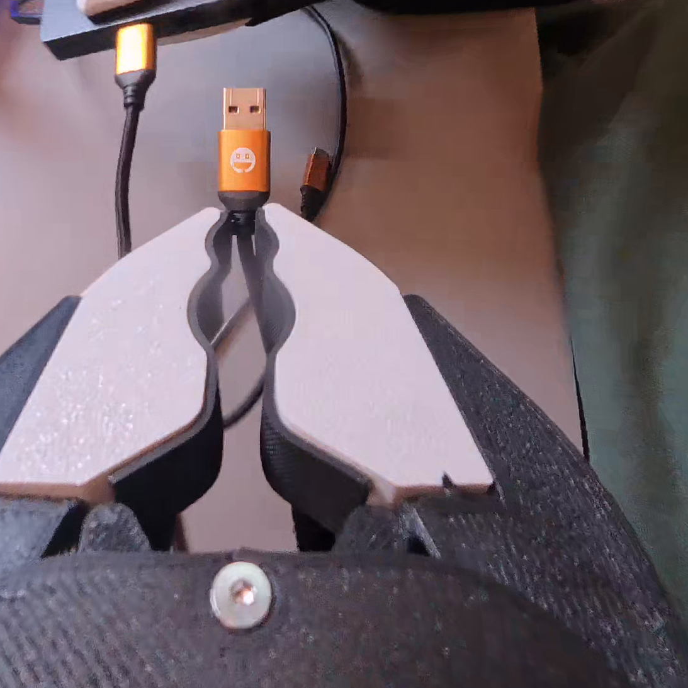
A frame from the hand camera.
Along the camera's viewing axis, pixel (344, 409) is 7.8 cm out.
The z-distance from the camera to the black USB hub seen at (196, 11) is 14.3 cm.
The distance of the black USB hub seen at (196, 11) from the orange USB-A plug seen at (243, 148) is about 6.0 cm.
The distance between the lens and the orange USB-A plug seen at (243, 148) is 13.0 cm.
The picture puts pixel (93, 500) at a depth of 6.2 cm.
